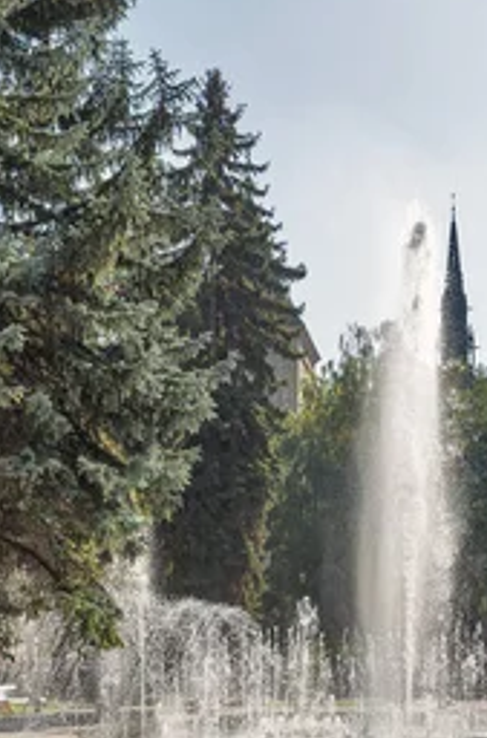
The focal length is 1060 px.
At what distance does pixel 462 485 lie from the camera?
122 feet

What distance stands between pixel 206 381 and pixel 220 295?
19.3 meters

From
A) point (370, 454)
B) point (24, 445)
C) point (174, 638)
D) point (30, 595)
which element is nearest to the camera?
point (24, 445)

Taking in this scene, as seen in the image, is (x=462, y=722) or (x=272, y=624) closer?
(x=462, y=722)

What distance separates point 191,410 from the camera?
1088 cm

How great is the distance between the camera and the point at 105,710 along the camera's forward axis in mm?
20855

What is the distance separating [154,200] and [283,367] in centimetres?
4586

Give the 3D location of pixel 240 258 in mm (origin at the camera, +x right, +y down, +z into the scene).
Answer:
(-50, -3016, 30790)

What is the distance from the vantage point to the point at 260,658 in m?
30.1

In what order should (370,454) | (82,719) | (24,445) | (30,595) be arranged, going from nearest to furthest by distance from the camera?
(24,445) → (30,595) → (82,719) → (370,454)

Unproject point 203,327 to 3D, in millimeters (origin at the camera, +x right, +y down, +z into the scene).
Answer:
(-1083, -1062, 29712)

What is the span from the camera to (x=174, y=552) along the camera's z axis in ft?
86.7

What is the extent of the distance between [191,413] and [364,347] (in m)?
28.4

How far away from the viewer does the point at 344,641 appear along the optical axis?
1294 inches

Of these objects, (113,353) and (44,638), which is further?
(44,638)

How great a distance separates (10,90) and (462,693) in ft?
87.3

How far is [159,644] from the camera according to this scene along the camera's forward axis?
25533 mm

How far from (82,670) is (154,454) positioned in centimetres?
1802

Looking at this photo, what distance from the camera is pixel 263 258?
31140 millimetres

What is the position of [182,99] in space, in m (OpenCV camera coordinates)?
(-0.64, -2.88, 12.29)

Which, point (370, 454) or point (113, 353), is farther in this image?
point (370, 454)

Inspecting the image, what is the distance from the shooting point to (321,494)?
117 feet

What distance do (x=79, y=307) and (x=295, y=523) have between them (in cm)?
2587
